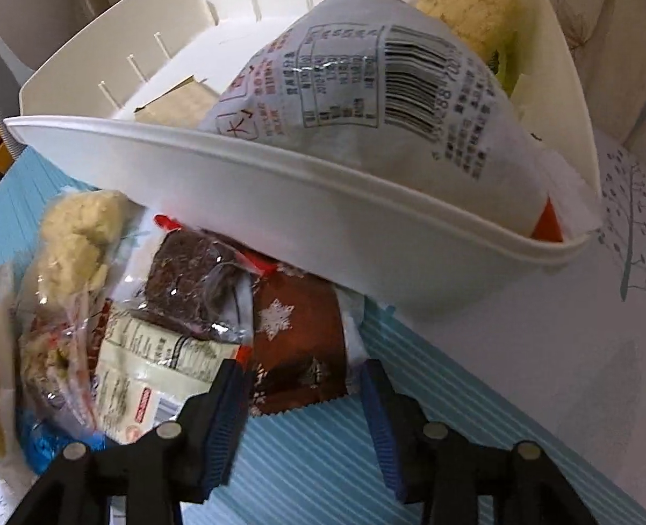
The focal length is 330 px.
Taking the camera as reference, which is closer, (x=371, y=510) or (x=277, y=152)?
(x=277, y=152)

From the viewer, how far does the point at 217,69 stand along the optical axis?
23.5cm

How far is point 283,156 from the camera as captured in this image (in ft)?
0.218

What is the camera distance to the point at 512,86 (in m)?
0.165

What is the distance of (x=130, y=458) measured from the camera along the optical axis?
0.058m

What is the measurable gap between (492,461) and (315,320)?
0.265ft

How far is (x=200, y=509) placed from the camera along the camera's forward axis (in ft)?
0.365

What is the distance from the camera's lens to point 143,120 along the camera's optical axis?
7.77 inches

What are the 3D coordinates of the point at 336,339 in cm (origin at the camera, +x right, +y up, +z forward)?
(0.5, -2.9, 12.0)

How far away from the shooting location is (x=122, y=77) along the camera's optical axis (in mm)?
220

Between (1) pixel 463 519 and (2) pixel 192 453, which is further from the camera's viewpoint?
(2) pixel 192 453

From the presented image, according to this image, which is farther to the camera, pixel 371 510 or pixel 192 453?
pixel 371 510

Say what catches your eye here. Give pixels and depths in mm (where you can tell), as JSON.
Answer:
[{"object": "glossy white barcoded bag", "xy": [380, 89], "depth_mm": 66}, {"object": "brown snowflake wrapper", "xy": [299, 347], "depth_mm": 118}, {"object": "pale crumbly bar", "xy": [466, 2]}, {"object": "bin", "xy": [299, 191], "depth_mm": 75}]

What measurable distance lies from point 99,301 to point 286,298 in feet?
0.360

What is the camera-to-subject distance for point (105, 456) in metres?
0.061

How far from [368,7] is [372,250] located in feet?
0.220

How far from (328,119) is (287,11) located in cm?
27.6

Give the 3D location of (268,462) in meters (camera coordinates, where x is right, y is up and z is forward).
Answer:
(-0.022, -0.085, 0.120)
